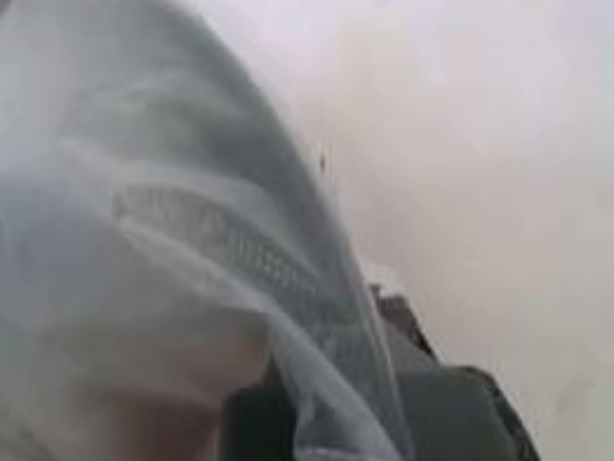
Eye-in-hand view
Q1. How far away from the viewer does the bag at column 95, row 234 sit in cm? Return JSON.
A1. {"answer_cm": 12.2}

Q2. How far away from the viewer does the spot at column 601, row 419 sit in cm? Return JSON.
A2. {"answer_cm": 53.8}

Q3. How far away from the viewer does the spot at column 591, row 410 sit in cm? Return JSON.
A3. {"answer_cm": 53.4}

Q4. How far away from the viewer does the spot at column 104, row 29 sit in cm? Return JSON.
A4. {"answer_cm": 13.2}

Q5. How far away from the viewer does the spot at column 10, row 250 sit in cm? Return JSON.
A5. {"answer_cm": 12.7}

